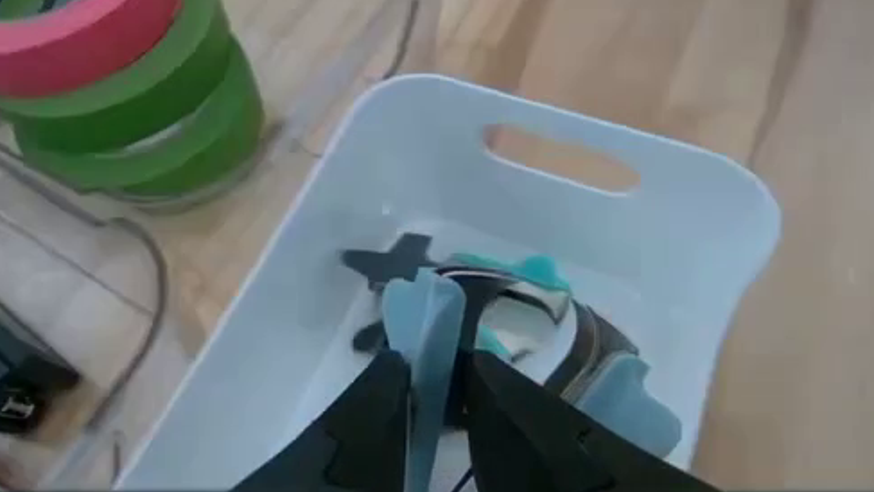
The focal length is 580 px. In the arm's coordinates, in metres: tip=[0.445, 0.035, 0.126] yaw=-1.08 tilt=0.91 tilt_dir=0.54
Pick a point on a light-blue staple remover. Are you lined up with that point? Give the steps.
Light-blue staple remover: at (428, 327)
Spot straight below the gripper: (440, 382)
Error right in the picture ~ -0.002 m
Error up in the picture ~ 0.008 m
Picture right, in the arm's axes = (cos(yaw), sin(yaw)) = (cos(-1.08), sin(-1.08)) = (0.471, -0.882)
Picture up, in the arm's axes = (-sin(yaw), cos(yaw)) = (0.882, 0.471)
Move = error right * picture right + error up * picture up = -0.002 * (0.471, -0.882) + 0.008 * (0.882, 0.471) = (0.006, 0.006) m
Target = tip + move = (0.445, 0.035) + (0.006, 0.006) = (0.451, 0.041) m
Length of the move = sqrt(0.006**2 + 0.006**2) = 0.008 m
Lined up (within 0.02 m)? 0.008 < 0.02, so yes
